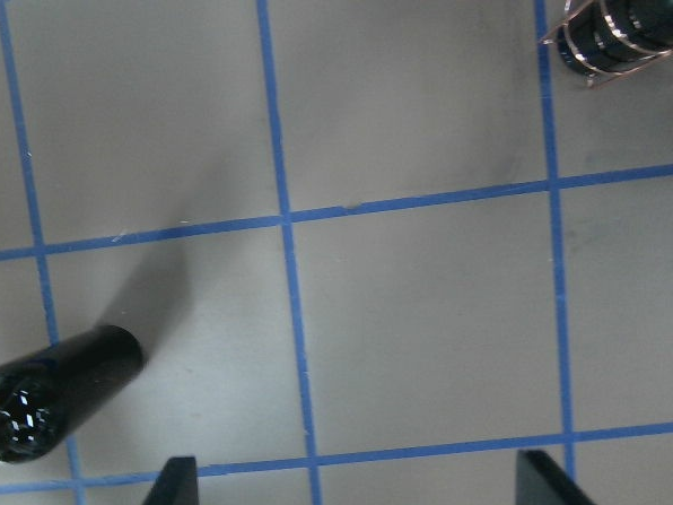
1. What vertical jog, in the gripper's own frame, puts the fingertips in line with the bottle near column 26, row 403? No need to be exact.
Down: 5 centimeters.
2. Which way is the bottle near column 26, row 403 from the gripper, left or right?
Left.
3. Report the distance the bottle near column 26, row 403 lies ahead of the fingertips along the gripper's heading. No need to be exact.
Roughly 18 centimeters.
